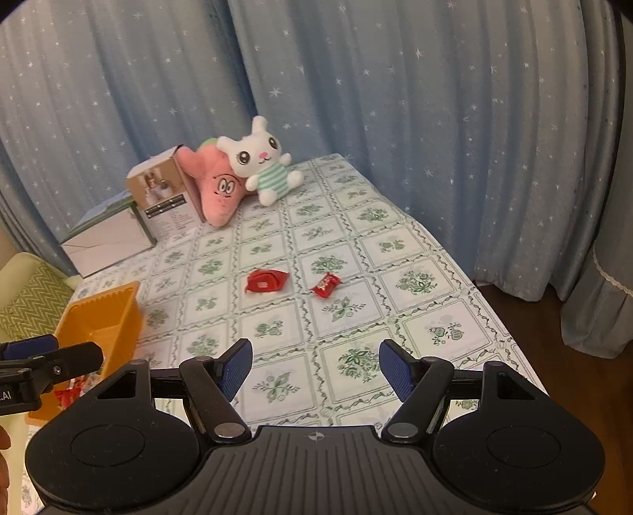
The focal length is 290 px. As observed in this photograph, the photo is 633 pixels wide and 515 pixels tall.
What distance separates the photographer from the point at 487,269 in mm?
1141

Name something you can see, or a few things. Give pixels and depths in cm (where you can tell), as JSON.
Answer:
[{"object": "tray", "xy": [118, 317]}, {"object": "small red wrapped candy", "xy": [325, 286], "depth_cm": 39.4}, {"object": "flat red packet", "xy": [264, 280], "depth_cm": 43.2}]

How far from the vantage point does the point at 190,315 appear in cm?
44.1

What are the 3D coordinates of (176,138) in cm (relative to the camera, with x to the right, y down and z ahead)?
(-44.5, -43.2, 80.0)

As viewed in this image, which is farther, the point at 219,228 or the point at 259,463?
the point at 219,228

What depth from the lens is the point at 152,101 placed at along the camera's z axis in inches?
27.57

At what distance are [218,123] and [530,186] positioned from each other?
1047 millimetres

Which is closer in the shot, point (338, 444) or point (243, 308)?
point (338, 444)

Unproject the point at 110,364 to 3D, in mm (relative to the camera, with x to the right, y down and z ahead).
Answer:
(-279, 124, 318)

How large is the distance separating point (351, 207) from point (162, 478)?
54.5 cm

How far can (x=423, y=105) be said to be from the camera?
0.706m

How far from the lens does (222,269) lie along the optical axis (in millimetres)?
500

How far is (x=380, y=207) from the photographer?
20.68 inches

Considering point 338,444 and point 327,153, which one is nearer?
point 338,444

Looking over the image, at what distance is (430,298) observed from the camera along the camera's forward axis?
0.354 meters

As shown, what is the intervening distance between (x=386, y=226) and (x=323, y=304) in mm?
183

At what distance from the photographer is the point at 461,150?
797 mm

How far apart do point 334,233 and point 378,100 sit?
50.0cm
